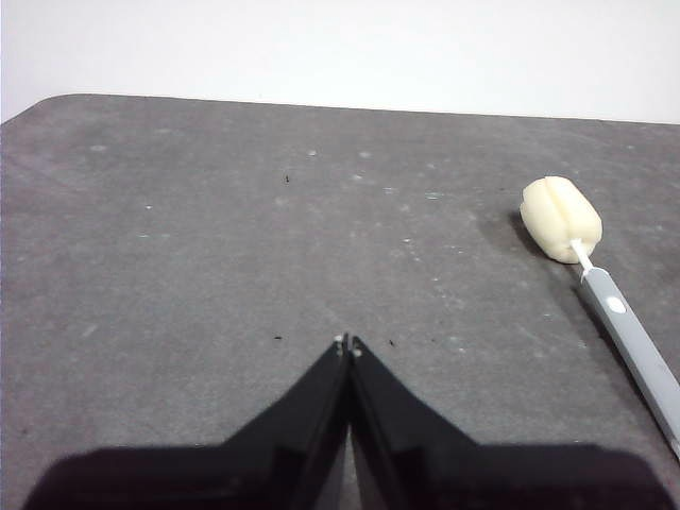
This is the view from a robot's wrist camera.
> Pixel (351, 266) — depth?
Approximately 38.0 cm.
> between pixel (376, 250) and pixel (499, 329) which is further from camera
Pixel (376, 250).
> Could you tell me how far apart pixel (647, 283) and the cup brush at (594, 275) really are?
Approximately 7.3 cm.
> Can you measure pixel (376, 250) to pixel (351, 266)?
Approximately 3.4 cm.
> Please report the distance between the lens and the cup brush at (594, 275).
Approximately 35.8 cm.
> Identify the one closer to the camera: pixel (302, 417) or pixel (386, 102).
Pixel (302, 417).
> is pixel (549, 217) closer than 28 cm to the camera
Reply YES or NO.
NO.
